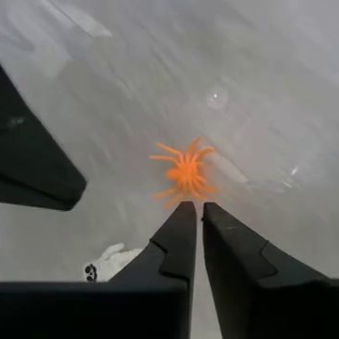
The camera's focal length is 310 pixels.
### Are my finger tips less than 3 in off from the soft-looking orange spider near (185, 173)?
Yes.

